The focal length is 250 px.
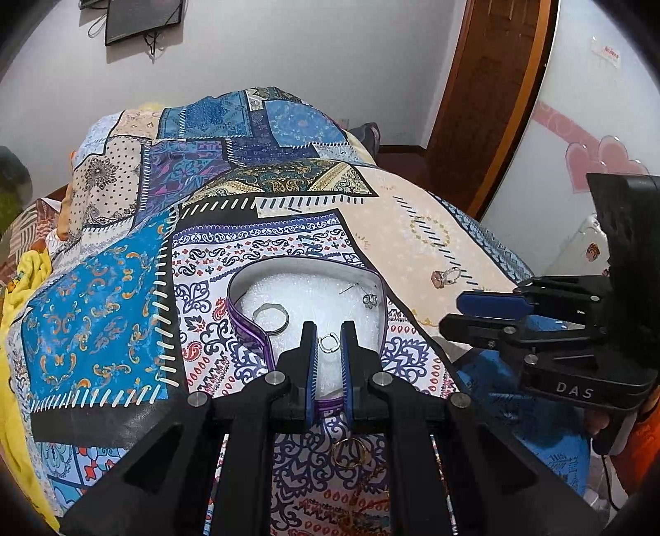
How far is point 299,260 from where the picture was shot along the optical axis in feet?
0.561

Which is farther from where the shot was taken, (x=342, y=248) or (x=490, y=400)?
(x=342, y=248)

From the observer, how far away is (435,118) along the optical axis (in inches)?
69.80

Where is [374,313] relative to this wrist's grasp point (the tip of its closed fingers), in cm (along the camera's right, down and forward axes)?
(2.8, -0.4, 3.0)

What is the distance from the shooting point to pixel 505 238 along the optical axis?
3.288 feet

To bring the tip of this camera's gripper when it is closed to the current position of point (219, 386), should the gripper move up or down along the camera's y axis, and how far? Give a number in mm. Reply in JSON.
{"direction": "down", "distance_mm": 42}

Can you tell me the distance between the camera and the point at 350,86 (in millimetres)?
1368

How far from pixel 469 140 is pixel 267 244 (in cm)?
189.1

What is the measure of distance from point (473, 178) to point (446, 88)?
2.670 feet

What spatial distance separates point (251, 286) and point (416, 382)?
12.3 centimetres

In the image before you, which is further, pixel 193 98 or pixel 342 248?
pixel 193 98

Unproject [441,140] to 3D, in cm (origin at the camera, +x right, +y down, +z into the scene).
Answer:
(90.6, -102.3, 175.8)

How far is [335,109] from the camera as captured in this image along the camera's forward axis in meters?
1.471

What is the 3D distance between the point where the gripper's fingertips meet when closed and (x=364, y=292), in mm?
49

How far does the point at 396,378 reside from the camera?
79mm

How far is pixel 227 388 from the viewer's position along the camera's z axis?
137mm

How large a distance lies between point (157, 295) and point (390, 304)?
0.183 metres

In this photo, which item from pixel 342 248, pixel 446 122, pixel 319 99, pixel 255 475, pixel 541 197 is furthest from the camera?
pixel 446 122

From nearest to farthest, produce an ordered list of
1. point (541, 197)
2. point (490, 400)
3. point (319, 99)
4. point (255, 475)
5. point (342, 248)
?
point (255, 475) → point (490, 400) → point (342, 248) → point (541, 197) → point (319, 99)

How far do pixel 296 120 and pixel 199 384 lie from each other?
2.235 ft

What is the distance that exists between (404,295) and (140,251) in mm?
252

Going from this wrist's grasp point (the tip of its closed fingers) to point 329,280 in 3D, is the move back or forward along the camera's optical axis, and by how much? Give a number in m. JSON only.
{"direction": "forward", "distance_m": 0.046}

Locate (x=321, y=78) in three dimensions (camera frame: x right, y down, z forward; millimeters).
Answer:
(-60, -1146, 1247)

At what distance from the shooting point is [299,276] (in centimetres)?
17.3

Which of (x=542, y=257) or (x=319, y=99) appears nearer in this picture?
(x=542, y=257)

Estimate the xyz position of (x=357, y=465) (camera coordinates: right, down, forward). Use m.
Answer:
(0.015, 0.112, 0.109)

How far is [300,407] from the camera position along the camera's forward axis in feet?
0.232
